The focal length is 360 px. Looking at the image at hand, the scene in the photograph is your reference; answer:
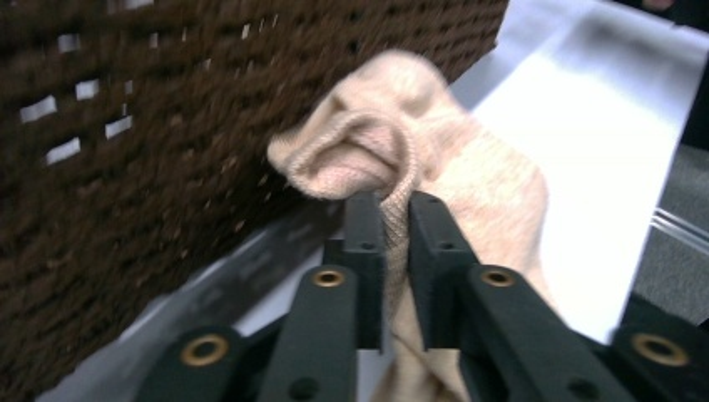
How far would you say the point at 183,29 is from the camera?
0.285 feet

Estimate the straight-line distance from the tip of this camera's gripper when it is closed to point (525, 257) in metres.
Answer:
0.047

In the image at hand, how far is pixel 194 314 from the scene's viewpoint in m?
0.138

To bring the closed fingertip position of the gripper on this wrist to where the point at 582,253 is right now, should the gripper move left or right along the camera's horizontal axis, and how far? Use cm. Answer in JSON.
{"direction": "right", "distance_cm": 10.1}

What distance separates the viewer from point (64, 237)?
9.2cm

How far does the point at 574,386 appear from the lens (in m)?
0.045

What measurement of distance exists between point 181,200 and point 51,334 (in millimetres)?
52

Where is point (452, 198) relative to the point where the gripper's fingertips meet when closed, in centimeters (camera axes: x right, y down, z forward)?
(2.2, -0.8, 0.4)

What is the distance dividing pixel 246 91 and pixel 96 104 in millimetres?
42

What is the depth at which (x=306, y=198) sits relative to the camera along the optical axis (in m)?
0.179

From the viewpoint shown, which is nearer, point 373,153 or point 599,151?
point 373,153

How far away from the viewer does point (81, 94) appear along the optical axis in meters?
0.077

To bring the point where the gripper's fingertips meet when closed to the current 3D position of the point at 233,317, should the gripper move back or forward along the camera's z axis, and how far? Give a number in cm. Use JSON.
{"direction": "forward", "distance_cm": 2.6}

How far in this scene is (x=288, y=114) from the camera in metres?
0.131

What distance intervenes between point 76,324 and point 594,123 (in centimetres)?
29.6

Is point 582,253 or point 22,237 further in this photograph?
point 582,253

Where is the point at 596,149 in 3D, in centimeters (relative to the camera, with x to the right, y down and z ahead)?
(15.2, -3.2, 22.7)

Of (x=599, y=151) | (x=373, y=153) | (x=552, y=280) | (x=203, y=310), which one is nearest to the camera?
(x=373, y=153)

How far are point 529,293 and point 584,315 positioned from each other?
4.67 inches

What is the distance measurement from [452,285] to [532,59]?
28.4 cm

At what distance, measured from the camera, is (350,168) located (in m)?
0.101

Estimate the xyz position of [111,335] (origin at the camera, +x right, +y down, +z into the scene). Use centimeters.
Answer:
(-8.5, 4.7, 12.6)

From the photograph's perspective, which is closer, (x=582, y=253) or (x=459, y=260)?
(x=459, y=260)

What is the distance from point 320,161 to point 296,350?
60 millimetres

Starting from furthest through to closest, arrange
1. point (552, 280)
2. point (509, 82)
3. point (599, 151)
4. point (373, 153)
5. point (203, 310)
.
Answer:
point (509, 82) → point (599, 151) → point (552, 280) → point (203, 310) → point (373, 153)

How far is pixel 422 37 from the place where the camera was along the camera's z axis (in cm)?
18.6

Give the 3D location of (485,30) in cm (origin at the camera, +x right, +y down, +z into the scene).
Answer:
(9.3, -12.1, 25.8)
